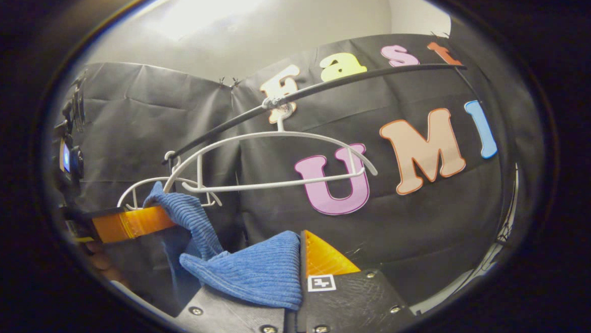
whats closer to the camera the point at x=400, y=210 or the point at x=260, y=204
The point at x=400, y=210
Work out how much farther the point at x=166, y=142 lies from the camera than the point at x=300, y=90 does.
27.4 cm
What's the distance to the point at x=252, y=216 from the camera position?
76.3 cm
